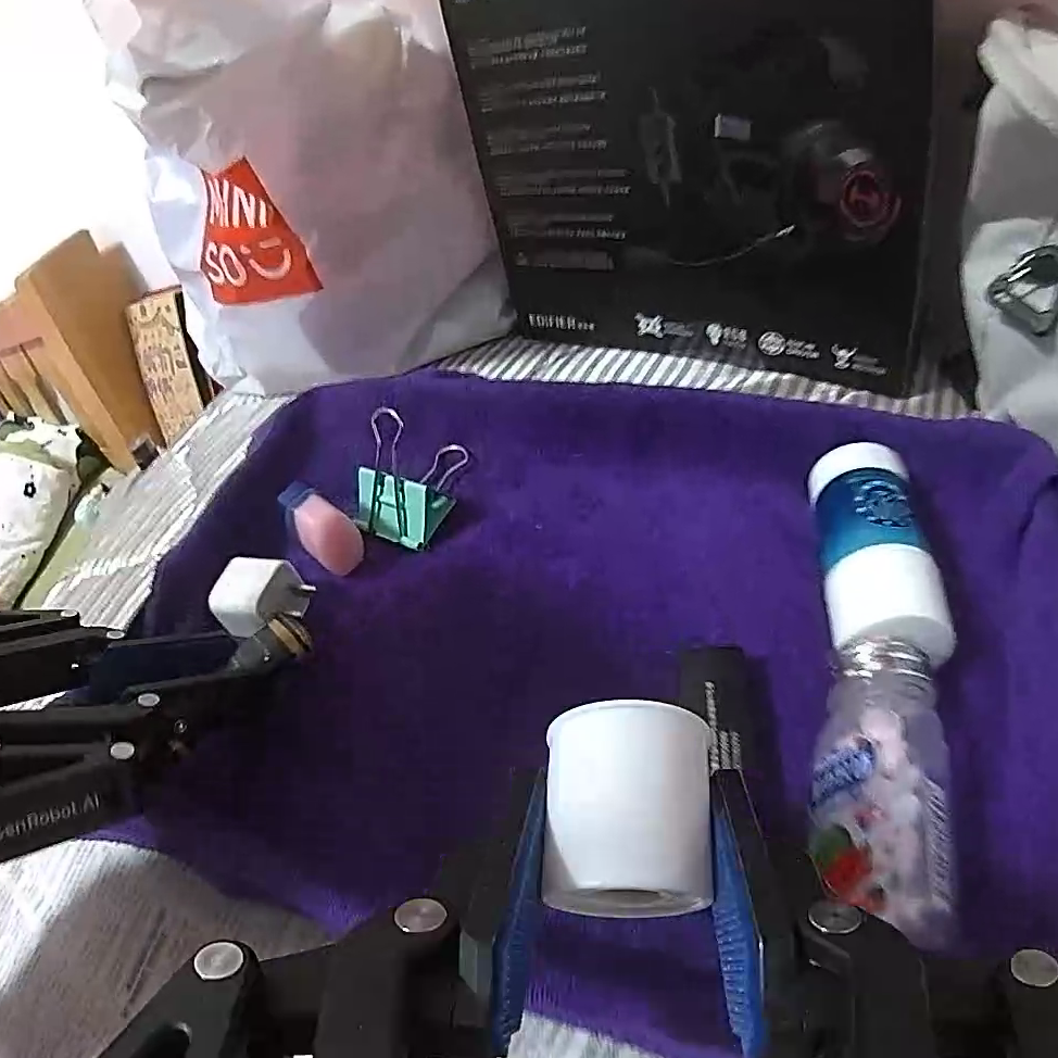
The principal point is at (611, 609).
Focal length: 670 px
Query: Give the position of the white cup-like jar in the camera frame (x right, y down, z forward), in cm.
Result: (0.0, 2.9, 10.0)
